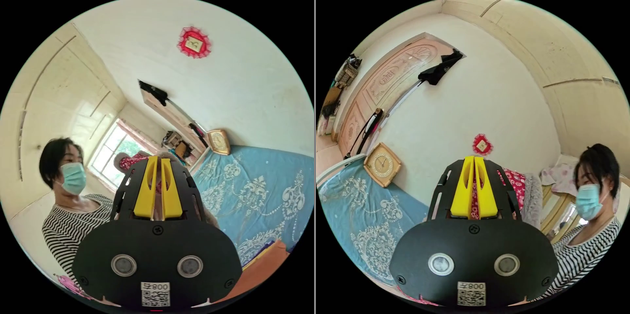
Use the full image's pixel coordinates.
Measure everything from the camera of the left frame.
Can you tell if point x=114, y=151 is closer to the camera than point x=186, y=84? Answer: No.
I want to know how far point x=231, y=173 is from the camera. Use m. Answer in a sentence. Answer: The z-distance from the camera to point x=231, y=173 is 0.88 meters.
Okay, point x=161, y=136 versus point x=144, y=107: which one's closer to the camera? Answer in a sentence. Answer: Looking at point x=161, y=136 and point x=144, y=107, the camera sits closer to point x=144, y=107.
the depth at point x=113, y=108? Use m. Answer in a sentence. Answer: In camera coordinates, point x=113, y=108 has a depth of 3.10 meters.
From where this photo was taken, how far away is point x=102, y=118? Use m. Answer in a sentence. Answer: From where the picture was taken, point x=102, y=118 is about 3.00 meters away.
